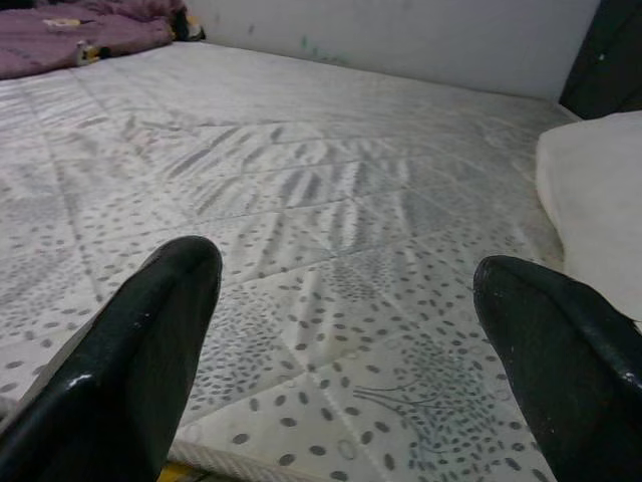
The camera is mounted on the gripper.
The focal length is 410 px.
Question: I want to know how far the point at x=179, y=242 is from the camera.
A: 43 mm
B: 95 mm
Answer: B: 95 mm

Question: From this vantage point, how far off is the purple cloth at x=69, y=31?
A: 1843 mm
B: 3269 mm
C: 585 mm
D: 1039 mm
Answer: D: 1039 mm

Question: depth from camera for the point at x=292, y=252
A: 380 mm
B: 546 mm
Answer: A: 380 mm

Question: Report the depth value at the point at x=413, y=403.
A: 180 mm
B: 255 mm
C: 127 mm
Answer: B: 255 mm

